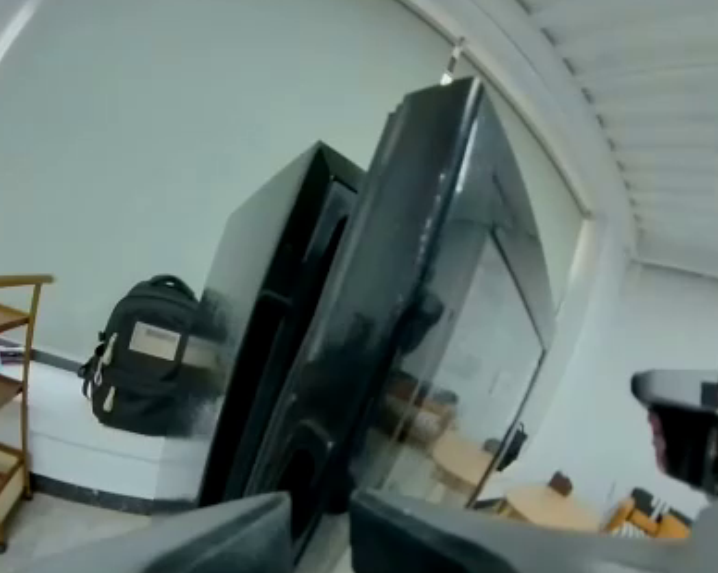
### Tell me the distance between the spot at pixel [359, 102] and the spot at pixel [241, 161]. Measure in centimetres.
56.7

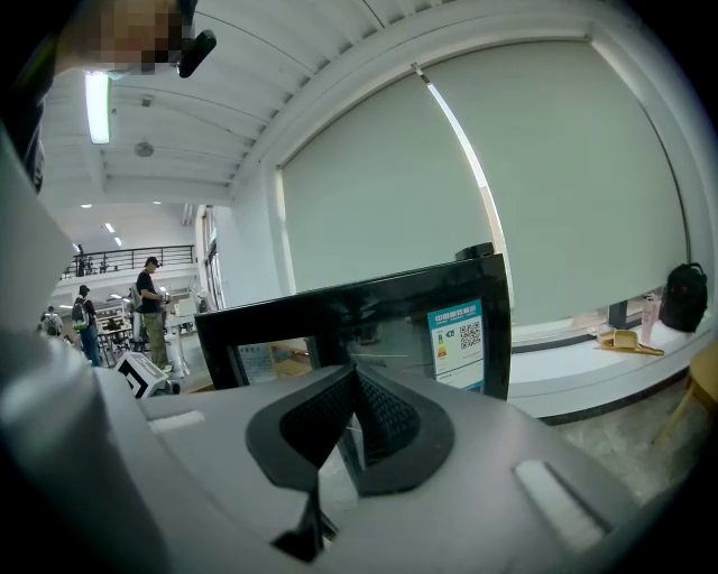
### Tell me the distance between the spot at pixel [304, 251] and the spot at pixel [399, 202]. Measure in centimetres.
99.3

